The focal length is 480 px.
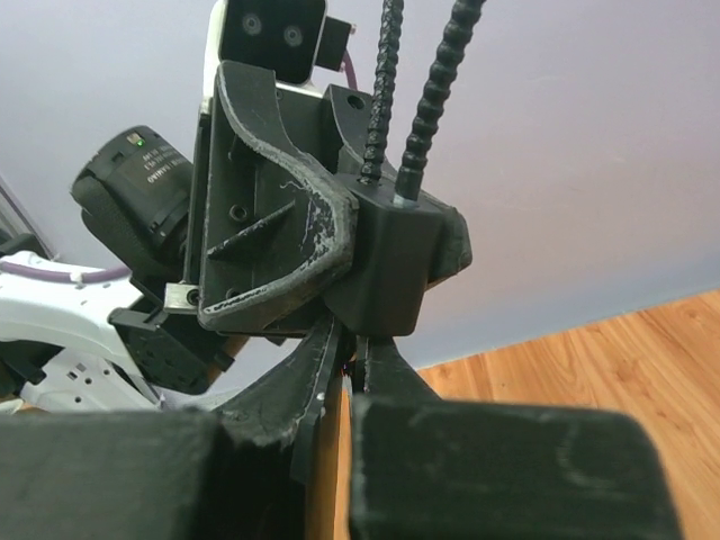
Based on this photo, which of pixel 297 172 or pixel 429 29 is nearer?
pixel 297 172

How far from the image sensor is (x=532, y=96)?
59.8 cm

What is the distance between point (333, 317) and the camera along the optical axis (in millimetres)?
134

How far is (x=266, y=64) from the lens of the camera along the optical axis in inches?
8.36

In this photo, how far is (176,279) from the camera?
0.27 meters

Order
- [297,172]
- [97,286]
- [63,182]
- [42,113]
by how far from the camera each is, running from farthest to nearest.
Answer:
1. [63,182]
2. [42,113]
3. [97,286]
4. [297,172]

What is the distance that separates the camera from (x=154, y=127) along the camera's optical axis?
619 millimetres

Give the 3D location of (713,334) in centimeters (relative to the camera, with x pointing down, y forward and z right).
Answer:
(8.3, 61.2, 45.7)

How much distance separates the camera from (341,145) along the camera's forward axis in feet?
0.59

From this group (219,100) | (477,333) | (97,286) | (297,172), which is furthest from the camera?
(477,333)

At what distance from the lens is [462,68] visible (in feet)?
1.91

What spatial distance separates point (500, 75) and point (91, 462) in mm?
639

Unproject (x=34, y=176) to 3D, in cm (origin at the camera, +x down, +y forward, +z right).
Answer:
(-12.8, 65.4, -44.2)

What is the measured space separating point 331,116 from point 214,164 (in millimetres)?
51

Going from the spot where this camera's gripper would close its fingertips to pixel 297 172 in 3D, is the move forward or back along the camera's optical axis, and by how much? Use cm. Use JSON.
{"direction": "back", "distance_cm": 2.5}

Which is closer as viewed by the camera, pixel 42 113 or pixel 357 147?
pixel 357 147

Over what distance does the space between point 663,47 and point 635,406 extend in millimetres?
431

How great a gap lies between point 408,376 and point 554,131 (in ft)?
2.02

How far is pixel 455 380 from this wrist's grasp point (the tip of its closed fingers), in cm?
58.6

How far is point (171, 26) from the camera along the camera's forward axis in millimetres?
562

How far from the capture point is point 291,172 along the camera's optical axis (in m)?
0.13

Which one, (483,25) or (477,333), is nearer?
(483,25)

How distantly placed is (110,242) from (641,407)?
1.916ft

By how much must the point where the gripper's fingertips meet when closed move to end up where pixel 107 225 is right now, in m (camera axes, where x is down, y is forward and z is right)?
(-0.040, 0.098, -0.125)

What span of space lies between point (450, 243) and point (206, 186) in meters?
0.11

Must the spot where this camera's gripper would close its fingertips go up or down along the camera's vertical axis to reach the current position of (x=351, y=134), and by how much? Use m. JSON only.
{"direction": "up", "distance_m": 0.068}

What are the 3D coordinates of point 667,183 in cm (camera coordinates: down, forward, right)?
(-11.8, 65.2, 42.3)
